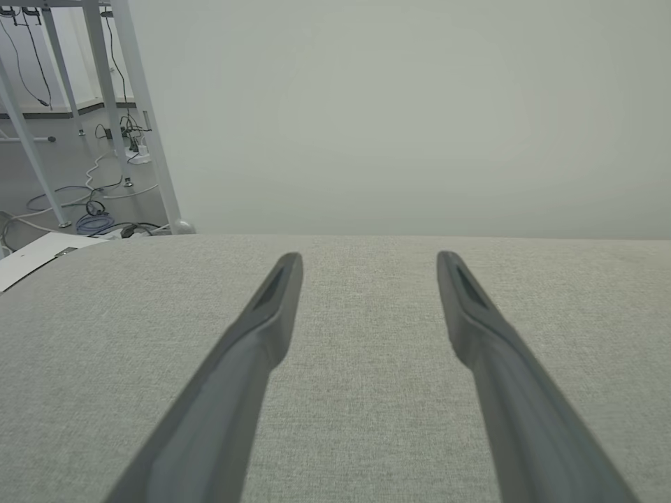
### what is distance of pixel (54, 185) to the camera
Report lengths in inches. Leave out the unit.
60.4

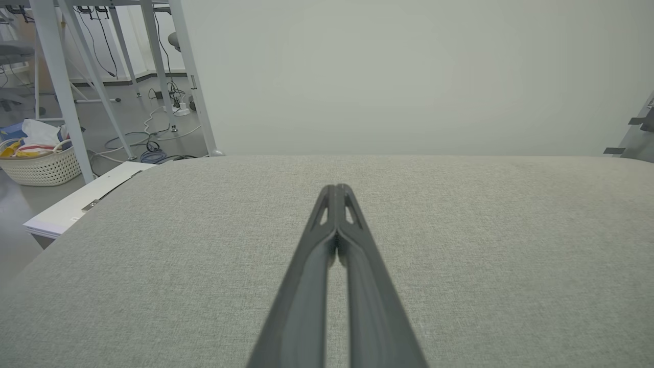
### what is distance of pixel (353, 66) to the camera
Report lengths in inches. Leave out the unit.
23.2

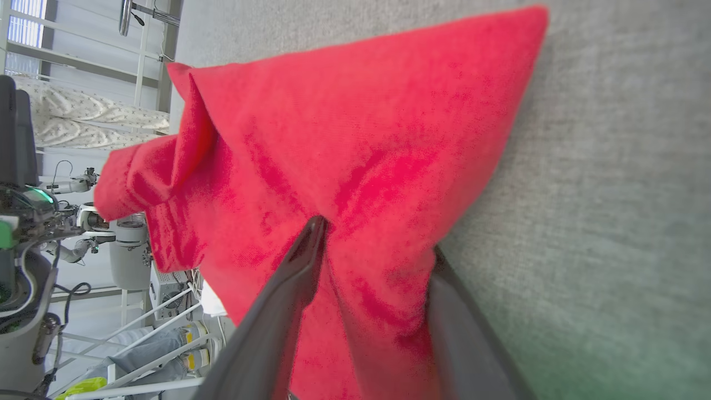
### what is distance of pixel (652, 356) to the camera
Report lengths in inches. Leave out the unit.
2.0

